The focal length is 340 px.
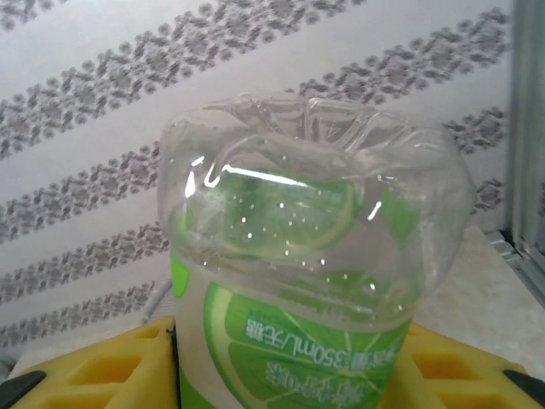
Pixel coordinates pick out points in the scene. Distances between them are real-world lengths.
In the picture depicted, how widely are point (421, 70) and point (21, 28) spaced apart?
0.525 m

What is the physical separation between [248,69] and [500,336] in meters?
0.516

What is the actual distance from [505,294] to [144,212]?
0.608m

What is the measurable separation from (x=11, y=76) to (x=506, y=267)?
0.798m

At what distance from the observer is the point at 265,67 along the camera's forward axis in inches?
17.87

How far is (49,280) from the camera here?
69.1 cm

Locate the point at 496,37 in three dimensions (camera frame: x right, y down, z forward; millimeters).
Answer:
(293, -224, 433)

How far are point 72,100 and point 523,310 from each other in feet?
2.371

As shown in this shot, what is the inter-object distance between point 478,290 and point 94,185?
2.139 ft

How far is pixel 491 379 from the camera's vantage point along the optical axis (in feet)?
0.200

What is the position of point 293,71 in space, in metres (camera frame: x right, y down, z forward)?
(0.028, -0.188, 0.458)

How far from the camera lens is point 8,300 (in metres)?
0.724

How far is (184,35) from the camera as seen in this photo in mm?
429

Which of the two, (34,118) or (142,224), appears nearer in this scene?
(34,118)

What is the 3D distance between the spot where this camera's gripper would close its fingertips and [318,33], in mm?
429

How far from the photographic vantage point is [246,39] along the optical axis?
0.433m

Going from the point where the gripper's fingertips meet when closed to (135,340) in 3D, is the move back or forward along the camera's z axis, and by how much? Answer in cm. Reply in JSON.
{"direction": "back", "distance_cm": 1.7}

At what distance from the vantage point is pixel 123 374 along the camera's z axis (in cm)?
6.3

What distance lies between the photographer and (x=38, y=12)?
41.1 cm

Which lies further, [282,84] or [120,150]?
[120,150]

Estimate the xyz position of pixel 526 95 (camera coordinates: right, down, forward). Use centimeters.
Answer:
(35.1, -15.6, 45.8)

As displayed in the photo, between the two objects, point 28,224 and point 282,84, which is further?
point 28,224

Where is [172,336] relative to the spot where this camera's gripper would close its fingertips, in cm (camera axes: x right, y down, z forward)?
(-2.5, -0.4, -1.2)

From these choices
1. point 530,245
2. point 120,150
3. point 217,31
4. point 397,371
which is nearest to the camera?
point 397,371

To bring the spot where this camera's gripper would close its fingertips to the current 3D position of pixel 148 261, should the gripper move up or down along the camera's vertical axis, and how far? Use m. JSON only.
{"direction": "down", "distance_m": 0.070}

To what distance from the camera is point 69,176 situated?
1.799 ft

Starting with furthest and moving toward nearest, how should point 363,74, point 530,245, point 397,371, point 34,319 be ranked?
point 34,319
point 530,245
point 363,74
point 397,371
